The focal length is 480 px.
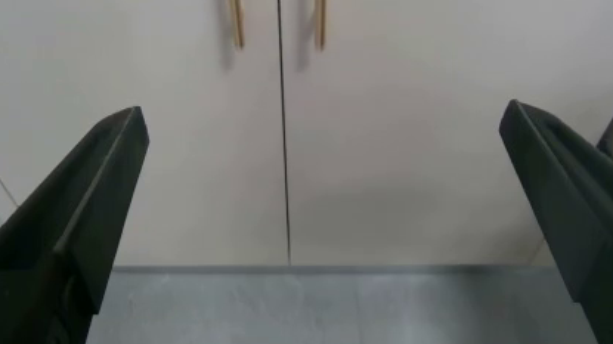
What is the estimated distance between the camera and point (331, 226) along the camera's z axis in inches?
27.53

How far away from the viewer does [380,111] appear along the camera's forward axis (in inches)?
21.77

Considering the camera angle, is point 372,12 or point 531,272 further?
point 531,272

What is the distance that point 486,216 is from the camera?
0.685 metres

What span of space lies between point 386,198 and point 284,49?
0.261 m

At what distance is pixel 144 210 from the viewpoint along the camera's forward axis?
0.673 m

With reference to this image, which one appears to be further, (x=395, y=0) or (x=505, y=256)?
(x=505, y=256)

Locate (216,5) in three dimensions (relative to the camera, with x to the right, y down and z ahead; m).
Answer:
(-0.089, -0.164, 0.459)

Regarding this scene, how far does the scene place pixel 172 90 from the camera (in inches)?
20.91

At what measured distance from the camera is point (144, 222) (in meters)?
0.689

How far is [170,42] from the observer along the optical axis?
0.487 metres

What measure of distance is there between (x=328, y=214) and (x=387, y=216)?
8.2 cm

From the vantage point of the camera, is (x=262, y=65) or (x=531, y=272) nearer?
(x=262, y=65)

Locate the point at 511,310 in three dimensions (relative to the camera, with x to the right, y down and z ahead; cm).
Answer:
(34.3, 23.2, 83.1)

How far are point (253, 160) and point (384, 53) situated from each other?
0.210 m

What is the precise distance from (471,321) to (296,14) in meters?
0.604

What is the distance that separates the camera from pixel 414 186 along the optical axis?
0.636 meters

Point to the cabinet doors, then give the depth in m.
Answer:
[278,46], 0.492 m
